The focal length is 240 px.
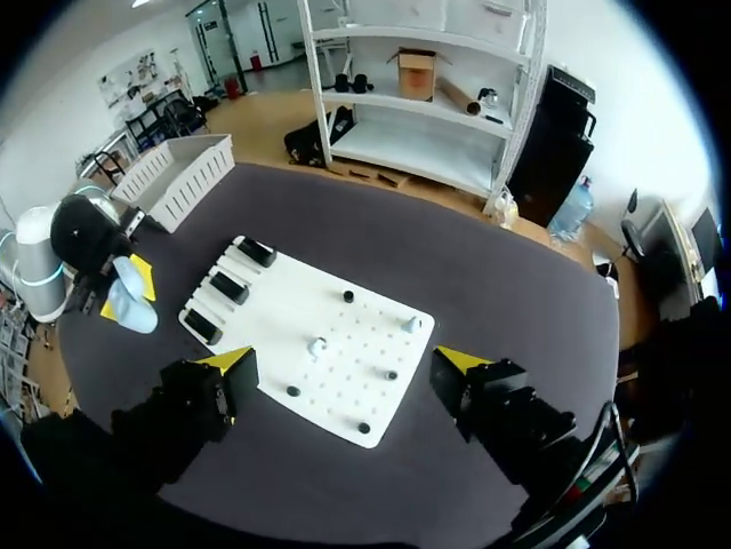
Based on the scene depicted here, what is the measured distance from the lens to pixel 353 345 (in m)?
0.245

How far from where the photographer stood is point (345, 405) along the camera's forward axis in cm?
21.2

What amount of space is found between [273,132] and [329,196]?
218.7 cm

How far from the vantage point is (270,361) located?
0.238 m

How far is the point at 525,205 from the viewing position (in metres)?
1.220

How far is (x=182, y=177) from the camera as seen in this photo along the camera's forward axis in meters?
0.339

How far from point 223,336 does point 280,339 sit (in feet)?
0.251

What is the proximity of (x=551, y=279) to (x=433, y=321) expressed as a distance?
21.4 cm

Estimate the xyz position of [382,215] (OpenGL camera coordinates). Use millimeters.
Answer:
(45, 75, -348)

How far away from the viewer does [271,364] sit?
237 mm

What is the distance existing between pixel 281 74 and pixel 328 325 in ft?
15.165

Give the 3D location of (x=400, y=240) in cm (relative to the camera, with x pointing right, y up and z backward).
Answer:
(6.6, 3.5, -32.2)

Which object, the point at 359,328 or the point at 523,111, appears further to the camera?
the point at 523,111

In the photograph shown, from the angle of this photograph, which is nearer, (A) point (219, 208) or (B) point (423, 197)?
(A) point (219, 208)

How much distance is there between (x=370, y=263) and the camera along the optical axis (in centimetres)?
30.6

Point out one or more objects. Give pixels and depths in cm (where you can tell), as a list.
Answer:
- board [274,315]: 26.8 cm
- case [129,310]

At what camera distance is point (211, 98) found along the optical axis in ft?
9.722

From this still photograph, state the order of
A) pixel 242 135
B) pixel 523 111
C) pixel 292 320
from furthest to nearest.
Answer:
pixel 242 135
pixel 523 111
pixel 292 320
